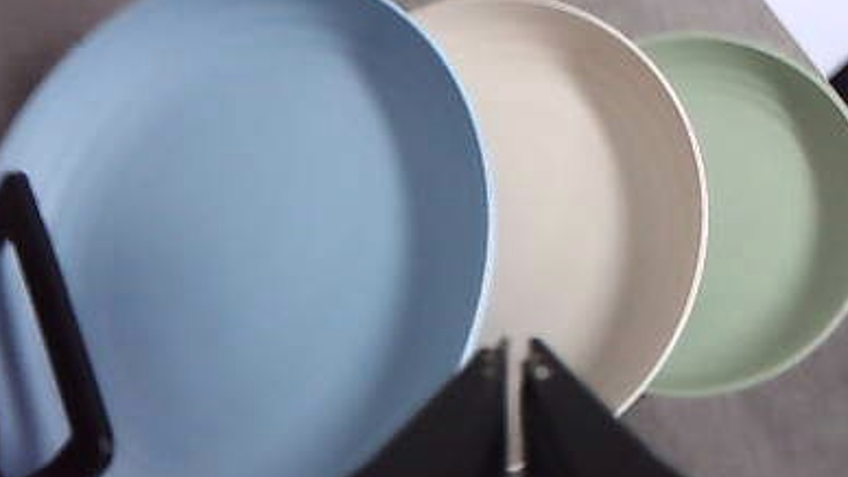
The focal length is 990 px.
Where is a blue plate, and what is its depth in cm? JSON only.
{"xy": [252, 158], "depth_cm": 36.2}
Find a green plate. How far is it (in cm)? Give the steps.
Position in the image: (792, 187)
Endpoints: (757, 46), (767, 376)
Apparent size = √((767 − 757)² + (376 − 46)²) = 330 px
Physical size ≈ 17.7 cm
Depth = focal length × physical size / apparent size = 990 × 17.7 / 330 = 53.1 cm
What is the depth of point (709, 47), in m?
0.545
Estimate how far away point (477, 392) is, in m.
0.113
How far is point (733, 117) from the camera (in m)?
0.545
